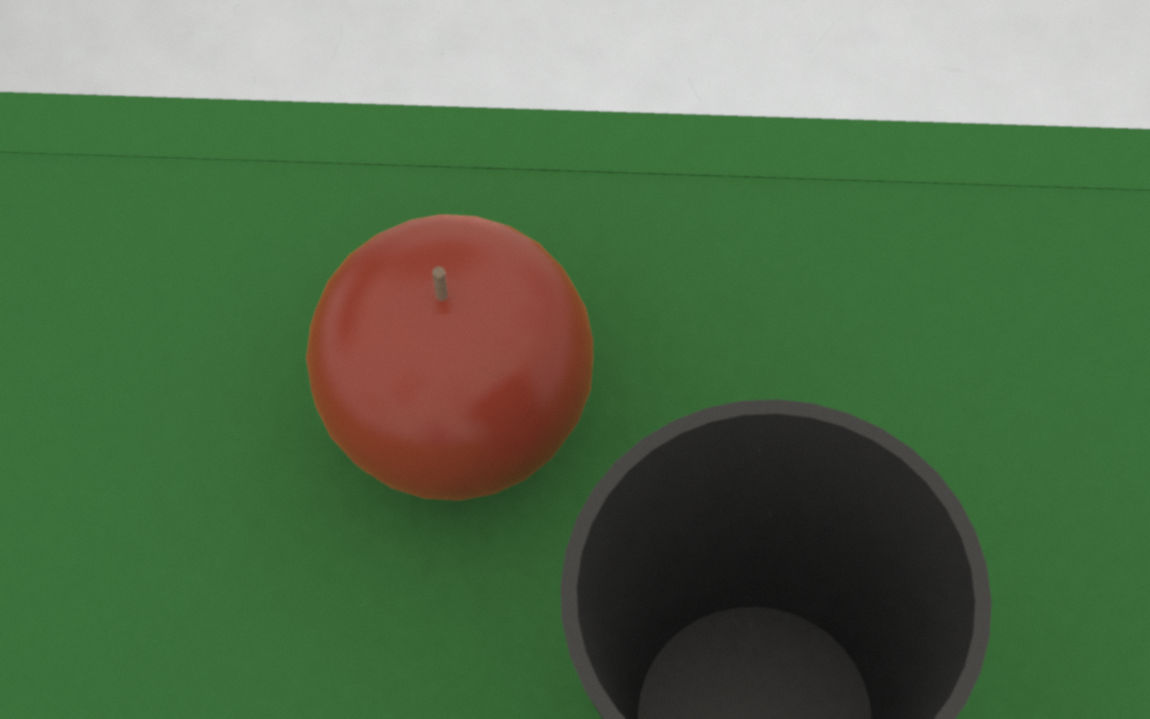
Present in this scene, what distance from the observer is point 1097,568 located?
516 millimetres

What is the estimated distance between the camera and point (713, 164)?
22.14 inches

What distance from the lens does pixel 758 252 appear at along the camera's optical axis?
55.2 centimetres

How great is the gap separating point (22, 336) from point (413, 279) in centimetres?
11.2

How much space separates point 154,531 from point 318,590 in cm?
4.0

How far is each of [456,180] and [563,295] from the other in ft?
0.250

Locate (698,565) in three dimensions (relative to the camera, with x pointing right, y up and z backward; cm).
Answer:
(2.6, -4.3, -49.0)

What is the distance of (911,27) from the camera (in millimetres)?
2003

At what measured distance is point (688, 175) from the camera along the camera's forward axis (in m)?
0.562

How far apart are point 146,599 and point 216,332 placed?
6.6cm

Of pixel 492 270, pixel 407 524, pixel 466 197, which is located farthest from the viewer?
pixel 466 197

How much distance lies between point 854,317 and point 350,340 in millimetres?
125

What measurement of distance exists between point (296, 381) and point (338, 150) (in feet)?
0.202

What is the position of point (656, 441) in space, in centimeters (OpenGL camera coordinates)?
(1.5, -1.6, -44.6)

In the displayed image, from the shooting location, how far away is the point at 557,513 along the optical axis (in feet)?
1.719

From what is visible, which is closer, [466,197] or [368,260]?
[368,260]

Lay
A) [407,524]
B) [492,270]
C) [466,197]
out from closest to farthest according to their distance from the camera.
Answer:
[492,270], [407,524], [466,197]

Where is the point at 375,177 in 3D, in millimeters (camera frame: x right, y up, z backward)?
(-48, 43, -563)

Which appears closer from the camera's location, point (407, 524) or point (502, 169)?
point (407, 524)

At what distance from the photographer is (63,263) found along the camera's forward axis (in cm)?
55.4

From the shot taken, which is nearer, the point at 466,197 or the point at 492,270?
the point at 492,270

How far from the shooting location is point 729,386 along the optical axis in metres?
0.537

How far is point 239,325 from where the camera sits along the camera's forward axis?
0.546 metres
